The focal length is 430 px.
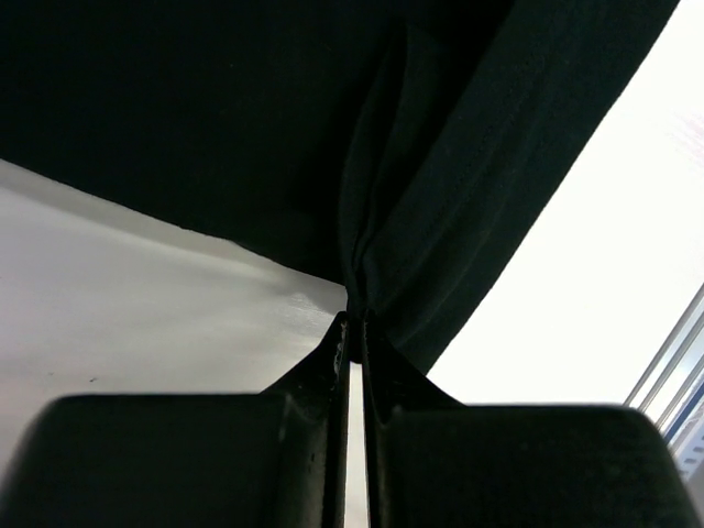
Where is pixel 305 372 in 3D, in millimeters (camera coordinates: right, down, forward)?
(-12, 23, 95)

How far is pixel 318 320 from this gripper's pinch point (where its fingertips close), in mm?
28

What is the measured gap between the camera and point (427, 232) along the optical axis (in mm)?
152

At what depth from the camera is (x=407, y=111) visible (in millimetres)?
141

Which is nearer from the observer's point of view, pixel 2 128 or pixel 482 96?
pixel 2 128

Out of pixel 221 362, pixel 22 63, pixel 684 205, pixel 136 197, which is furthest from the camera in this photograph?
pixel 684 205

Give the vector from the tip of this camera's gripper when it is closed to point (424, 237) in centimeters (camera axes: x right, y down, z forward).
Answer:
(2.5, -2.9, 0.3)

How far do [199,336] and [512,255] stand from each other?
130 mm

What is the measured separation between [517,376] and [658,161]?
0.126m

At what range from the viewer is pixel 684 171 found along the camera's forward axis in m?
0.213

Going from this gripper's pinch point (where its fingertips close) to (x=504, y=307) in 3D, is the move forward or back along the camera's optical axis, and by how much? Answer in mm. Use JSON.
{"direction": "forward", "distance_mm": 56}

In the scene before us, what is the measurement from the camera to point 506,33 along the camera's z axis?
137 millimetres

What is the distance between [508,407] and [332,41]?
0.411 feet

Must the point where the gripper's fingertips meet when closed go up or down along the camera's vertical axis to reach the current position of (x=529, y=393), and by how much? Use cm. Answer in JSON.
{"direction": "down", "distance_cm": 5.2}

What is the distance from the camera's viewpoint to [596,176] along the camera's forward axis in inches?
7.65

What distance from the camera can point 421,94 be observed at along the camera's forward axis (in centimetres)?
14.1

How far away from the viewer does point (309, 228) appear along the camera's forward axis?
0.488ft

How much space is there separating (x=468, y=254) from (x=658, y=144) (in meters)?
0.119

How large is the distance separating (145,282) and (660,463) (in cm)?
14.7

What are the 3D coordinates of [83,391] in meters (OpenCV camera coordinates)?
(-0.097, 0.044, 0.151)

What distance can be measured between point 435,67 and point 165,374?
0.144m

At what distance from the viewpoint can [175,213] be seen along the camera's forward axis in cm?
13.7

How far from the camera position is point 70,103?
0.380ft

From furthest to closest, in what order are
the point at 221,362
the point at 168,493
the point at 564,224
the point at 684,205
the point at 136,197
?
the point at 684,205 > the point at 564,224 > the point at 221,362 > the point at 136,197 > the point at 168,493

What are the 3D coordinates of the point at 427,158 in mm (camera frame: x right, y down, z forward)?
(23, -36, 144)

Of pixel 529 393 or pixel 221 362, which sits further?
pixel 529 393

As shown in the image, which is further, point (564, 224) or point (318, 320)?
point (564, 224)
